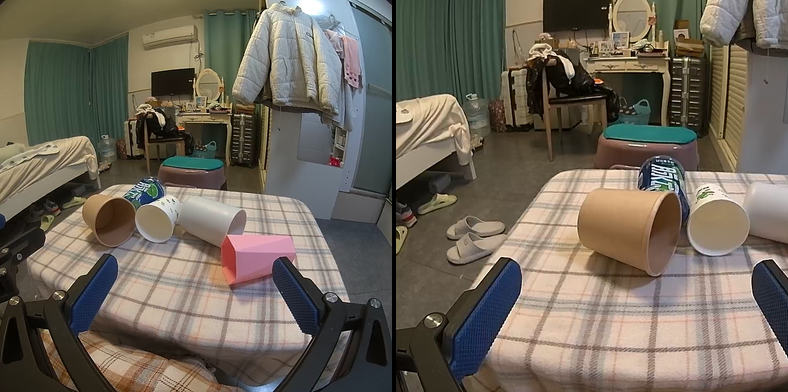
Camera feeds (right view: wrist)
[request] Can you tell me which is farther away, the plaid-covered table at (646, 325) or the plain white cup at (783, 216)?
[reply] The plain white cup
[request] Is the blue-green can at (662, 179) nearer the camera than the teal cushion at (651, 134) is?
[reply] Yes
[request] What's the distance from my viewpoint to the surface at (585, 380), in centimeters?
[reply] 19.6 cm
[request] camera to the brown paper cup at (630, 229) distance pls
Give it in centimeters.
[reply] 25.9 cm
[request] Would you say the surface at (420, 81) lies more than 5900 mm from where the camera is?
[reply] No
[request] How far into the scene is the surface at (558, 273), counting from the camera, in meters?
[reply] 0.303 m
